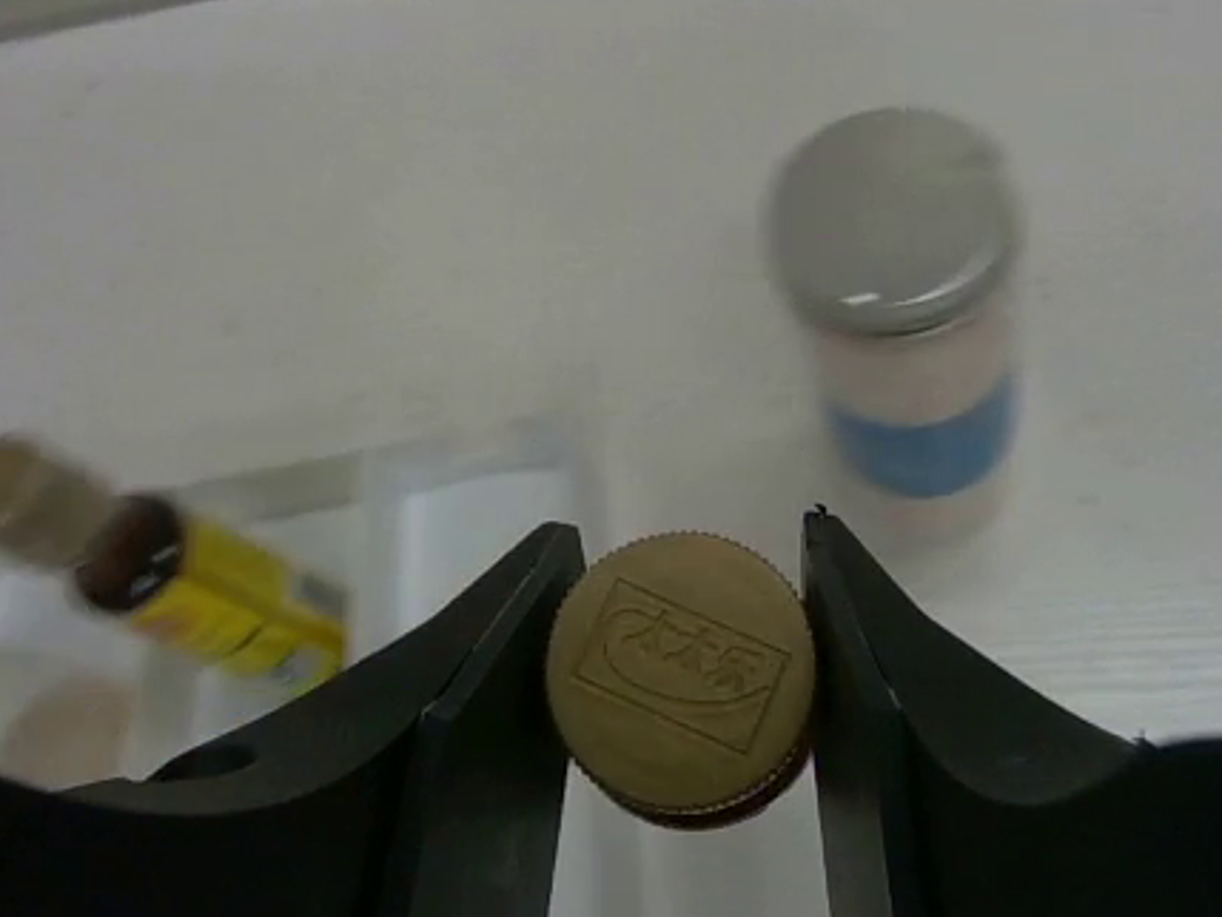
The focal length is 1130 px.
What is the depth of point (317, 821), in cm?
5.9
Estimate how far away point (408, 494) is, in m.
0.421
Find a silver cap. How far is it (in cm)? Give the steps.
Location: (890, 209)
Edge pixels: (770, 249), (1012, 195)
Size in the image = sqrt((1012 - 770)**2 + (249 - 195)**2) = 248 px
Actual size ~ 5.5 cm
Depth = focal length * actual size / size in the image = 1130 * 5.5 / 248 = 25.1 cm
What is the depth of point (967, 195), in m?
0.252
